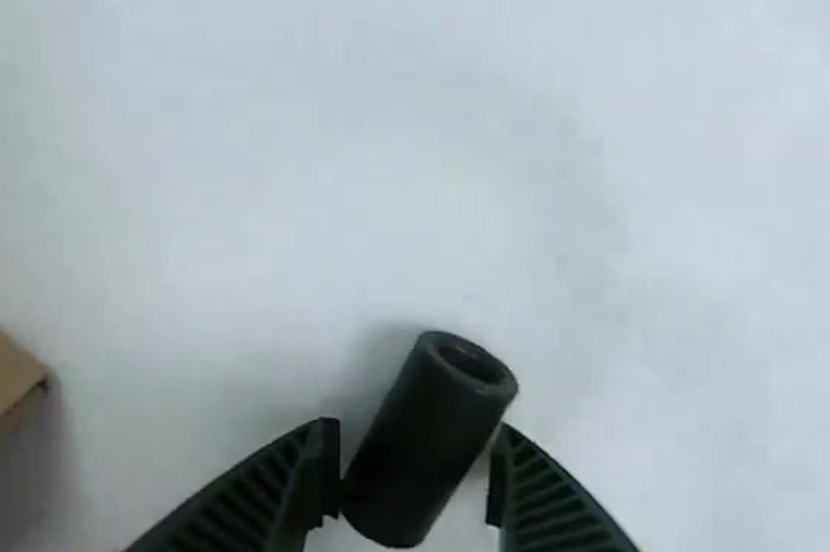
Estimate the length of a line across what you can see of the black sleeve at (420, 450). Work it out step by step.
Physical size: about 4.1 cm
Opposite edges: (372, 539), (477, 346)
Size in pixels = sqrt((477 - 372)^2 + (539 - 346)^2) = 220 px
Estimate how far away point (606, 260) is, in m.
0.109
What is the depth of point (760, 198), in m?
0.105
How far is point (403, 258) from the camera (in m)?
0.110
